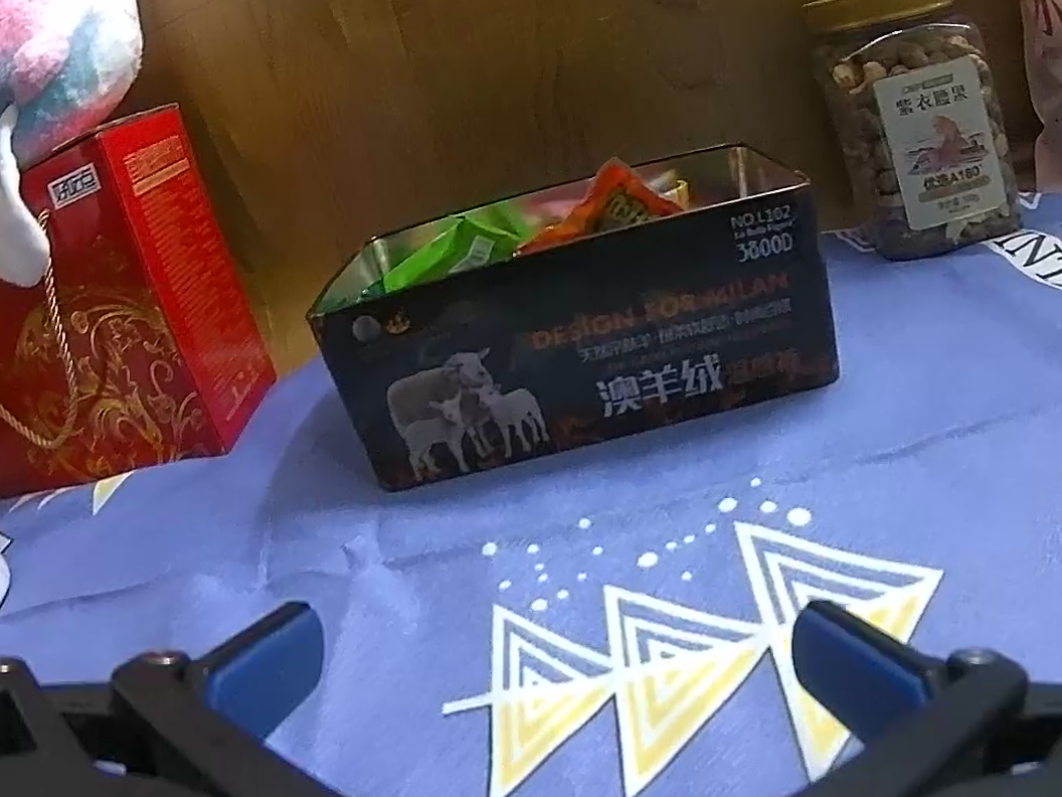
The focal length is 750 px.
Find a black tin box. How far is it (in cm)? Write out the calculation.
Location: (696, 312)
Opposite edges: (332, 376), (820, 252)
Apparent size = √((820 − 332)² + (376 − 252)²) = 504 px
Real size ≈ 19.6 cm
Distance from the camera = focal length × real size ÷ apparent size = 750 × 19.6 ÷ 504 = 29.2 cm
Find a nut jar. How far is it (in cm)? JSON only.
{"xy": [902, 71], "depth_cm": 33.5}
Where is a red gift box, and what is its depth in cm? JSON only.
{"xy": [154, 366], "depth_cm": 36.8}
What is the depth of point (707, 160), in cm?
36.9
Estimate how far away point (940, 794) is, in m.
0.060
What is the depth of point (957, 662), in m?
0.089
